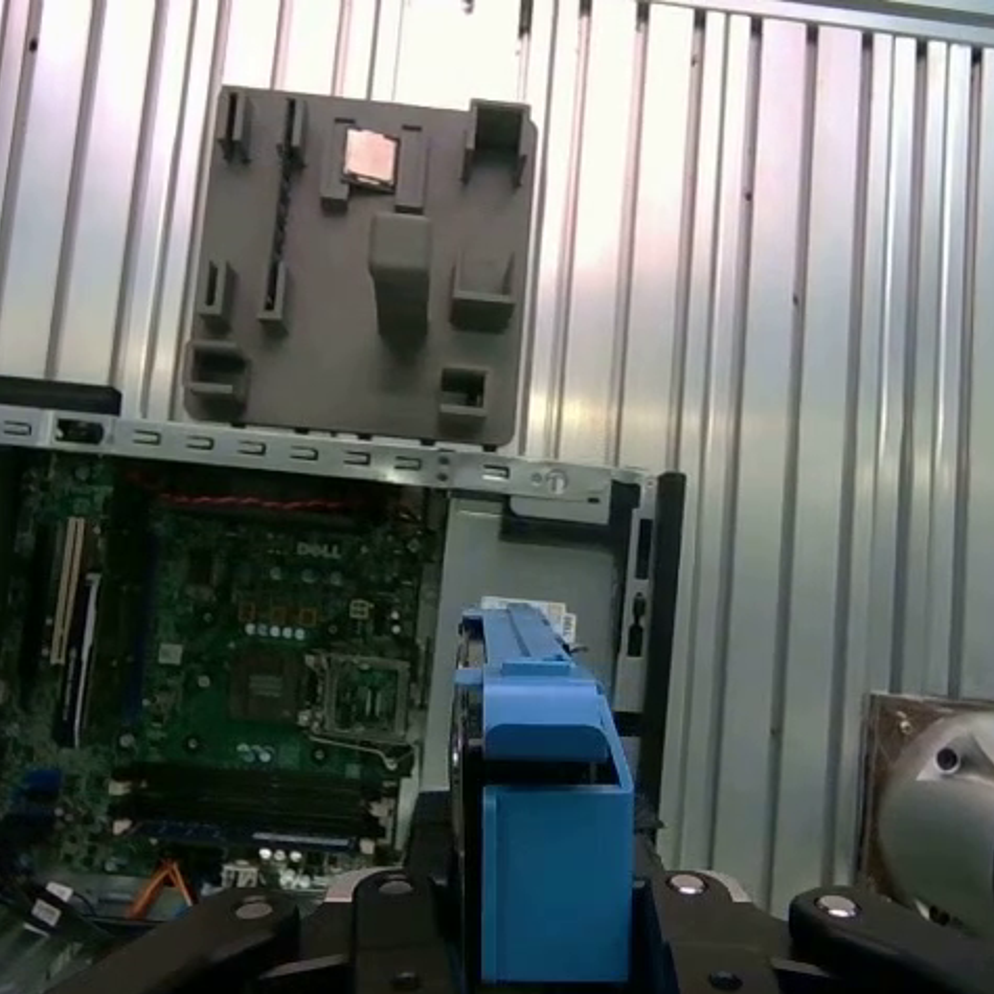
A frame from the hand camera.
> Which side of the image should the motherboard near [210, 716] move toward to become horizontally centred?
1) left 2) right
2)
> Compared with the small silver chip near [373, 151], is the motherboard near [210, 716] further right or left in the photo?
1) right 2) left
2)
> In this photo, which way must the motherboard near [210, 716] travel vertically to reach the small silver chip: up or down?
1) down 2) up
2)
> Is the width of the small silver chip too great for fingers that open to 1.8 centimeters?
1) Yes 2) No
1)
